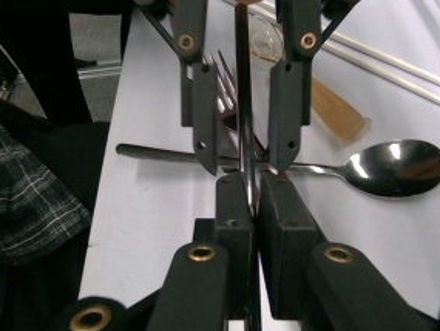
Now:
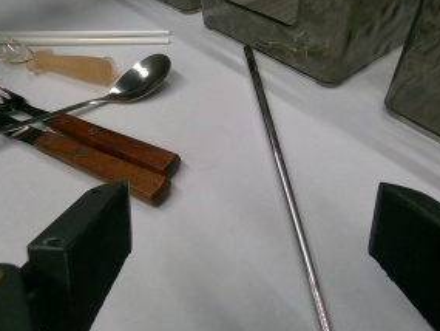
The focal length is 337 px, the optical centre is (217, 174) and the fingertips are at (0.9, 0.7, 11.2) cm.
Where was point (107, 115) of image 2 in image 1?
[327, 195]
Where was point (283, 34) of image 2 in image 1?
out of view
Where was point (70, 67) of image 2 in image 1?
[318, 101]
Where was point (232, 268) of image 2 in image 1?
out of view
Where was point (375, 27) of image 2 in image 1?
out of view
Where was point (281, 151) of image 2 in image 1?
out of view
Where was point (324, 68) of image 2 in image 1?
out of view
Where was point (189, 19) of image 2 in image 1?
out of view
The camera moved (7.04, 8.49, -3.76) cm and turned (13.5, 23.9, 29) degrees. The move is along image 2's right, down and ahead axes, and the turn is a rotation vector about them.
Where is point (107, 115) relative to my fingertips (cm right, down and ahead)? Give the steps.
Match in image 1: (327, 195)
Lens distortion: small
With the camera's turn undone = (327, 195) rotated by (-13.5, -23.9, -29) degrees = (205, 251)
Shift in y = 251 - 115 = 136 px
Pixels from centre = 251 - 174 = 77 px
Depth = (focal length · move down - pixels from centre · move ahead) / shift = (337 · 8.49 - 77 · (-3.76)) / 136 = (2861.13 - (-289.52)) / 136 = 3150.65 / 136 = 23.2 cm
Right of the camera = (x - centre x) · depth / focal length = (107 - 217) · 23.2 / 337 = -7.6 cm
Down from the camera = (y - centre y) · depth / focal length = (115 - 174) · 23.2 / 337 = -4.1 cm
Offset = (right, down, depth) - fingertips = (-7.6, -4.1, 23.2) - (0.9, 0.7, 11.2) = (-8.5, -4.8, 12.0) cm
Between the fingers? no
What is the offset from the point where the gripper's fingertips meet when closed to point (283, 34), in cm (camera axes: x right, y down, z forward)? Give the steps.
Match in image 1: out of view, so can't triangulate
Estimated depth ≈ 23.2 cm
Right of the camera = (x - centre x) · depth / focal length = (283 - 217) · 23.2 / 337 = 4.5 cm
Down from the camera = (y - centre y) · depth / focal length = (34 - 174) · 23.2 / 337 = -9.6 cm
Offset = (right, down, depth) - fingertips = (4.5, -9.6, 23.2) - (0.9, 0.7, 11.2) = (3.6, -10.3, 12.0) cm
Between the fingers? no
